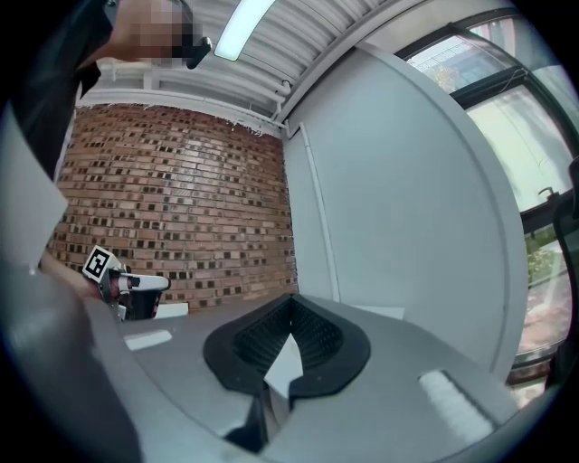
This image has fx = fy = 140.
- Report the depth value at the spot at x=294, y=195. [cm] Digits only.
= 124.8
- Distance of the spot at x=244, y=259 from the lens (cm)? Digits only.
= 93.2
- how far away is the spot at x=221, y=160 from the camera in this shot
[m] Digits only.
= 0.997
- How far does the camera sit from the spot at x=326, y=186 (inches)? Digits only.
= 37.0
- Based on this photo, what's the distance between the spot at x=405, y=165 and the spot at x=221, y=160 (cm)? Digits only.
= 126.9
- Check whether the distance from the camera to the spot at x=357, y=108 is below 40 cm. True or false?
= False
